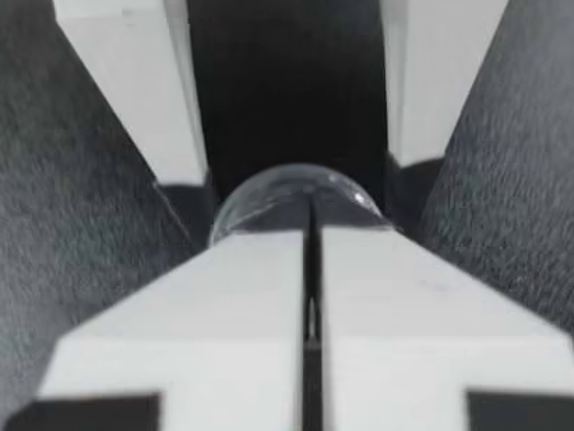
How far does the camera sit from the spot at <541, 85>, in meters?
Depth: 0.26 meters.
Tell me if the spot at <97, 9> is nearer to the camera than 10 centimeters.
No.
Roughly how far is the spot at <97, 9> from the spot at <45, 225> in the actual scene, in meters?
~0.09 meters
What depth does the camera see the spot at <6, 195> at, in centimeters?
26 centimeters.
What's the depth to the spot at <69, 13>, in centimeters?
Approximately 18 centimeters.
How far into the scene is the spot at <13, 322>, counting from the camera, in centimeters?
Approximately 24 centimeters.
